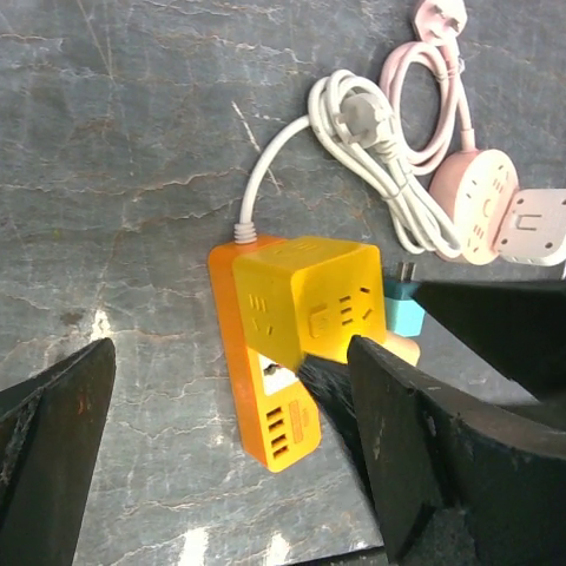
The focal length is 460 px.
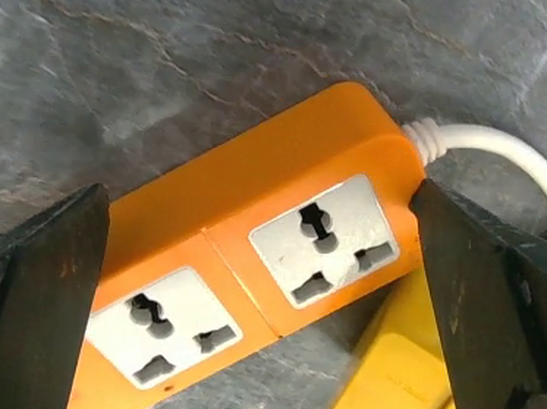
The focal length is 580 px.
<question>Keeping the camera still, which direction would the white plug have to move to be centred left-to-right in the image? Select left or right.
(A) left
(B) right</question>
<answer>(B)</answer>
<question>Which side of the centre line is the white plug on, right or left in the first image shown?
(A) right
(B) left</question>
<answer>(A)</answer>
